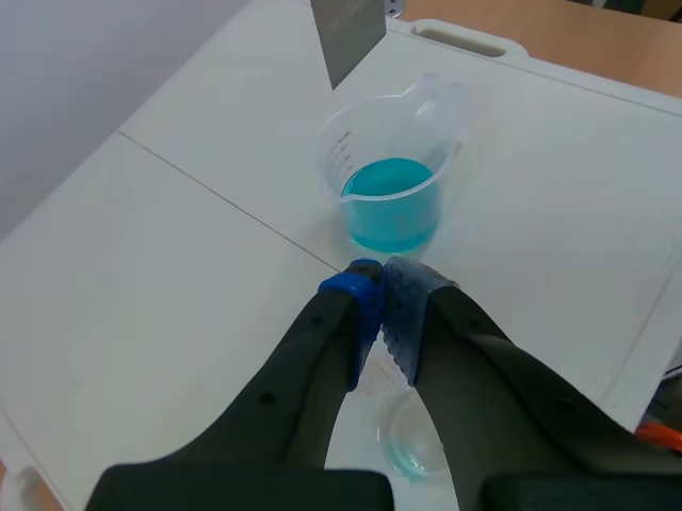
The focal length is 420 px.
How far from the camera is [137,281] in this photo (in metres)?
0.38

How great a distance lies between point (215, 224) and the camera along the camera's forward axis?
1.274 ft

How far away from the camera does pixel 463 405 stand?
0.09 metres

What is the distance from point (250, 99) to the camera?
1.478 feet

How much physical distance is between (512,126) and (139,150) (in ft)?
1.25

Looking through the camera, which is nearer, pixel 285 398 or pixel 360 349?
pixel 285 398

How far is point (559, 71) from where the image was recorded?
37.3 centimetres

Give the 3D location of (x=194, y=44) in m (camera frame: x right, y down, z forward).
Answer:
(-0.223, -0.329, 0.620)

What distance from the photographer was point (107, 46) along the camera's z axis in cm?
54.0

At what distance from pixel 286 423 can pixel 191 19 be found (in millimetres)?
693

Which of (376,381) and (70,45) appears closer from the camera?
(376,381)

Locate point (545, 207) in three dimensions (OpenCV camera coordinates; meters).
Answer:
(0.155, -0.044, 0.321)

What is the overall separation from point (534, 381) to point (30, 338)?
17.53 inches

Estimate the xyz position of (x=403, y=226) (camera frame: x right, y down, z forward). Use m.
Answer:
(0.043, -0.028, 0.305)

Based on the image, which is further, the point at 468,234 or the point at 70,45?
the point at 70,45

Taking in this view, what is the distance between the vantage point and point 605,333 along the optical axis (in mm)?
272

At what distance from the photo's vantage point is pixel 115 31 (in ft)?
1.77

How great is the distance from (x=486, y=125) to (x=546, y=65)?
85mm

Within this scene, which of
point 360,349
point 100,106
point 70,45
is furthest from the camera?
point 100,106

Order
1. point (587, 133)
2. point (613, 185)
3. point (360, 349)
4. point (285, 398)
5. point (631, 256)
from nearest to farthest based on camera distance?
point (285, 398)
point (360, 349)
point (631, 256)
point (613, 185)
point (587, 133)

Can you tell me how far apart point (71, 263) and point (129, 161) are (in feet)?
0.41

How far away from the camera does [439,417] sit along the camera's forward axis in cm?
10.1

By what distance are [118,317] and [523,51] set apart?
0.45 metres
